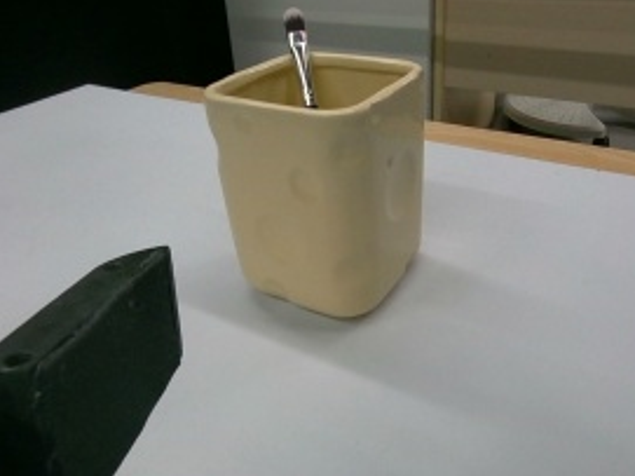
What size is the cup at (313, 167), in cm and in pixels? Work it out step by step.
True span ≈ 13.1 cm
Edge pixels: (313, 55), (313, 308)
Apparent span = 308 - 55 = 253 px
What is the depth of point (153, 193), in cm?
38.0
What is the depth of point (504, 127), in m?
2.040
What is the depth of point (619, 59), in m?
1.262
